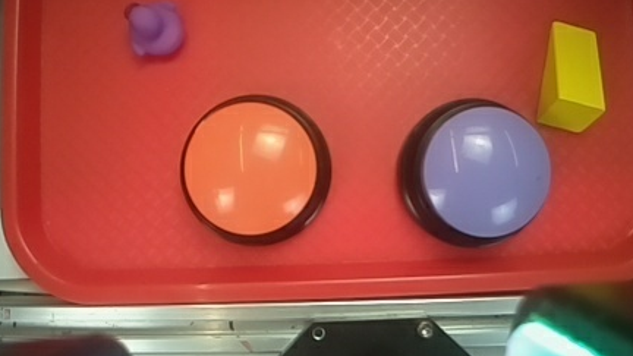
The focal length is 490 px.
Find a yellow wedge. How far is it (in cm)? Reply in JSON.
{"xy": [573, 75], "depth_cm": 27.5}
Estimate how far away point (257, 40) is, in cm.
28.9
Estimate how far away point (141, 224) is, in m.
0.282
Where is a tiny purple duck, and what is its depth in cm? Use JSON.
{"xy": [157, 30], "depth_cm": 27.0}
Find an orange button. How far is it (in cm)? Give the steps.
Location: (254, 166)
Edge pixels: (182, 169), (330, 169)
Span in pixels = 330 - 182 = 148 px
True span ≈ 7.8 cm
Distance = focal length · true span / span in pixels = 490 · 7.8 / 148 = 25.8 cm
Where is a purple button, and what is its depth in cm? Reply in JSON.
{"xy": [476, 169], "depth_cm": 25.7}
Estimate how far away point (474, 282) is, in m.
0.275
